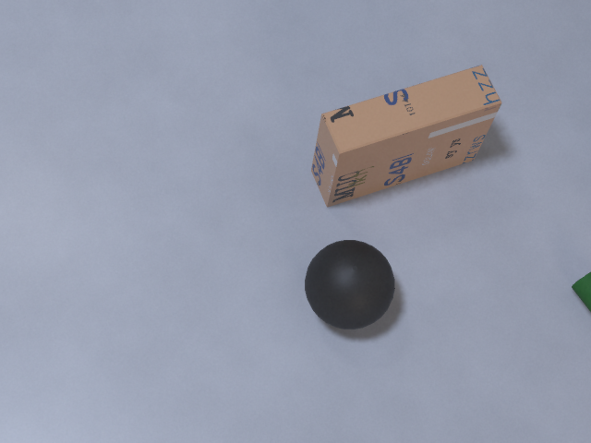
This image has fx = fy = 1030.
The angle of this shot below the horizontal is 66 deg.
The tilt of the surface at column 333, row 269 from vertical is 64 deg.
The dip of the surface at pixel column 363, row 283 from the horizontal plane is 22 deg.
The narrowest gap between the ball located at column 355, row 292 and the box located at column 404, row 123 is 2.9 cm.
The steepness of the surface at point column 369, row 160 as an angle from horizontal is 90 deg.
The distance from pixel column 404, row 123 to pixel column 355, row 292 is 8.3 cm.
